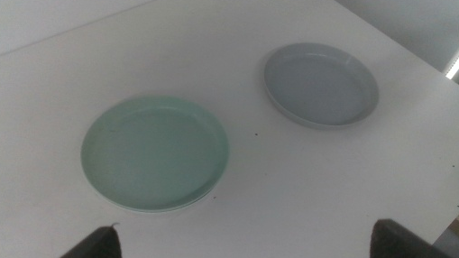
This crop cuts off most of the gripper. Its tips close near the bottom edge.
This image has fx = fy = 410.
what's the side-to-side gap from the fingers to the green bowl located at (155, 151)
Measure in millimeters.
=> Left 104 mm.
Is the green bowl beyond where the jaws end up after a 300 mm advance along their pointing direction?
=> Yep.
